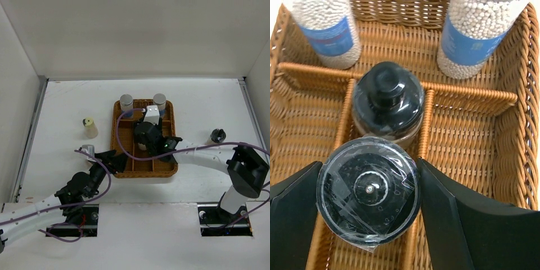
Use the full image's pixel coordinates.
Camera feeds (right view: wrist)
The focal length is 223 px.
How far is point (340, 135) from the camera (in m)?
0.224
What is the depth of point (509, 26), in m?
0.186
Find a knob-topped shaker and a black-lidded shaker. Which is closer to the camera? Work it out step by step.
Knob-topped shaker: at (387, 104), depth ≈ 15.1 cm
Black-lidded shaker: at (366, 196), depth ≈ 12.8 cm
Depths: 12.8 < 15.1
Answer: black-lidded shaker
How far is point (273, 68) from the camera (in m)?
0.247
